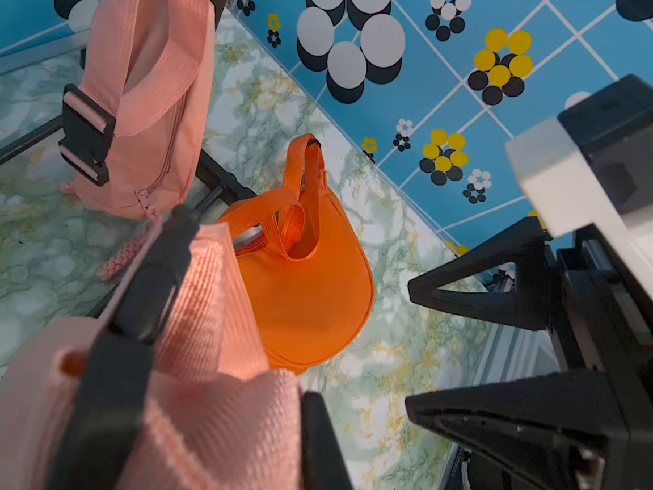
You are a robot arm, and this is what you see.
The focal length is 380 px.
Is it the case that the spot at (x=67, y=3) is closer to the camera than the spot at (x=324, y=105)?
Yes
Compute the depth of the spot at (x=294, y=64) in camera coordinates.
72.1 cm
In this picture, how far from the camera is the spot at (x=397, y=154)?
72.0 cm
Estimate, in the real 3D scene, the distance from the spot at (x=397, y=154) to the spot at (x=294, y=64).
26.1 cm
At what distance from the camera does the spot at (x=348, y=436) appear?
48.6 cm
